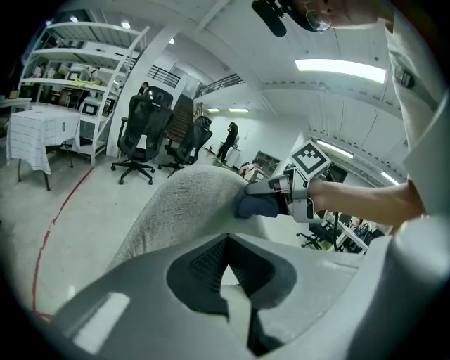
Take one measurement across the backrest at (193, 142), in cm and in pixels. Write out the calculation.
Physical size ≈ 33.3 cm
Opposite edges: (184, 136), (201, 147)
Apparent size = √((201 - 184)² + (147 - 136)²) = 20 px
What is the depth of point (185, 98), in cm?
529.0
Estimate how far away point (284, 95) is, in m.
2.084
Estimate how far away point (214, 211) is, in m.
0.255
